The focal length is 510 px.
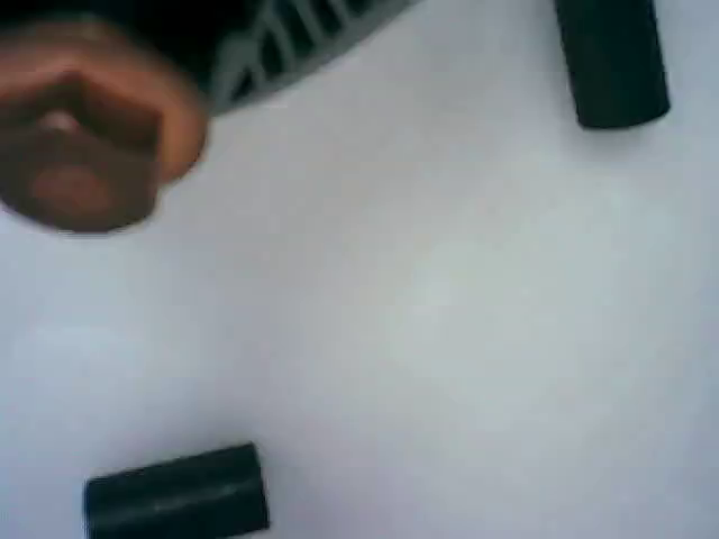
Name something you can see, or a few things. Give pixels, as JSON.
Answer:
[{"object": "blurred copper bolt", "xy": [80, 147]}]

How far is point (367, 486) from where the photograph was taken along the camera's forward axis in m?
0.211

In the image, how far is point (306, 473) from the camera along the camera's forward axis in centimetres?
21.3

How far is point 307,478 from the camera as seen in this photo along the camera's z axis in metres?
0.212

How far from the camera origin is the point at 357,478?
212 millimetres

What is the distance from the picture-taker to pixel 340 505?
0.208 m
